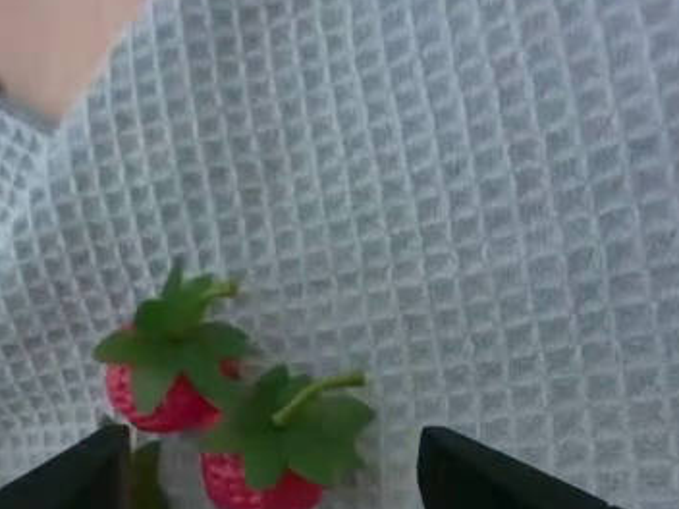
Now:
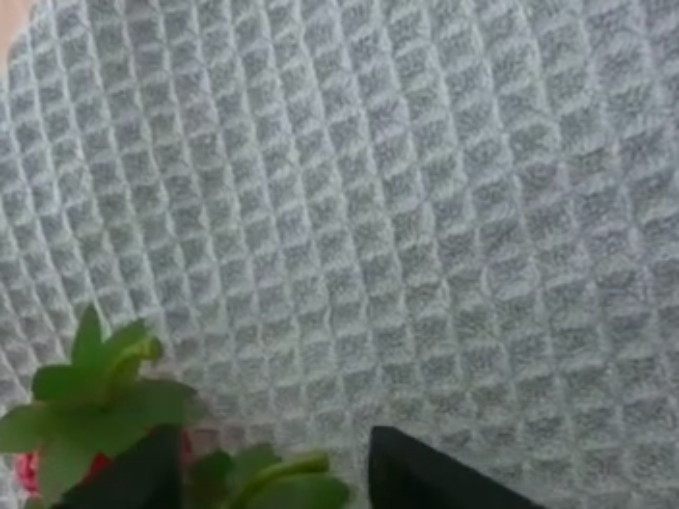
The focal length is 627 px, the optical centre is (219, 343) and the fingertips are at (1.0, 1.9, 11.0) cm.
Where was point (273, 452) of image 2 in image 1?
[313, 380]
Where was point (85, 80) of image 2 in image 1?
[177, 80]
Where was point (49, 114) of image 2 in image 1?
[143, 105]
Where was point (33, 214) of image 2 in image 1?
[123, 185]
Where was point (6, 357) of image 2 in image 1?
[85, 303]
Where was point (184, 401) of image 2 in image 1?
[236, 344]
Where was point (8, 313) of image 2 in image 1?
[92, 265]
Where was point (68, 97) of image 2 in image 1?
[160, 93]
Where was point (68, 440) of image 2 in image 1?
[154, 362]
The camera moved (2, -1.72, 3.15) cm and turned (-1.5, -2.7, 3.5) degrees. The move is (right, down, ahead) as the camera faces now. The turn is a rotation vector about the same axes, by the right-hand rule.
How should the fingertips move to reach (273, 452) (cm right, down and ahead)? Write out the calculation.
Same point in image 1: (313, 380)
Lens distortion: small
Without the rotation = (313, 380) rotated by (1.5, 2.7, -3.5) degrees = (345, 357)
Shift in y = 357 - 452 = -95 px
Pixels from centre = 357 - 343 = 14 px
Depth = (focal length × move down - pixels from centre × move ahead) / shift = (627 × (-1.72) - 14 × 3.15) / (-95) = (-1078.44 - 44.1) / (-95) = -1122.54 / (-95) = 11.8 cm
Right of the camera = (x - centre x) × depth / focal length = (273 - 219) × 11.8 / 627 = 1.0 cm
Down from the camera = (y - centre y) × depth / focal length = (452 - 343) × 11.8 / 627 = 2.1 cm
Offset = (right, down, depth) - fingertips = (1.0, 2.1, 11.8) - (1.0, 1.9, 11.0) = (0.0, 0.2, 0.8) cm
Between the fingers? maybe
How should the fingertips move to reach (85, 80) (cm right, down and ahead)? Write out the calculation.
Same point in image 1: (177, 80)
Lens distortion: small
Without the rotation = (177, 80) rotated by (1.5, 2.7, -3.5) degrees = (190, 63)
Shift in x = 190 - 85 = 105 px
Pixels from centre = 190 - 219 = -29 px
Depth = (focal length × move right - pixels from centre × move ahead) / shift = (627 × 2 - (-29) × 3.15) / 105 = (1254 - (-91.35)) / 105 = 1345.35 / 105 = 12.8 cm
Right of the camera = (x - centre x) × depth / focal length = (85 - 219) × 12.8 / 627 = -2.7 cm
Down from the camera = (y - centre y) × depth / focal length = (80 - 343) × 12.8 / 627 = -5.4 cm
Offset = (right, down, depth) - fingertips = (-2.7, -5.4, 12.8) - (1.0, 1.9, 11.0) = (-3.7, -7.3, 1.8) cm
Between the fingers? no
